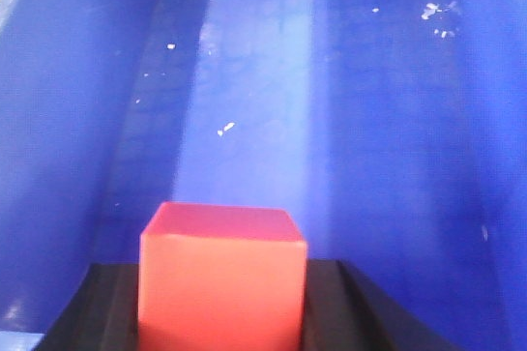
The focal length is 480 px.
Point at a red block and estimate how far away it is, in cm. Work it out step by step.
Location: (220, 299)
Endpoints: (139, 294), (302, 305)
Apparent size = sqrt((302 - 139)^2 + (305 - 294)^2) = 163 px
True size ≈ 3.3 cm
Distance = focal length * true size / apparent size = 480 * 3.3 / 163 = 9.7 cm
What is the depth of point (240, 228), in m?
0.102
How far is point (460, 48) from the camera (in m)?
0.426
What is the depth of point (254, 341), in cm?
9.9
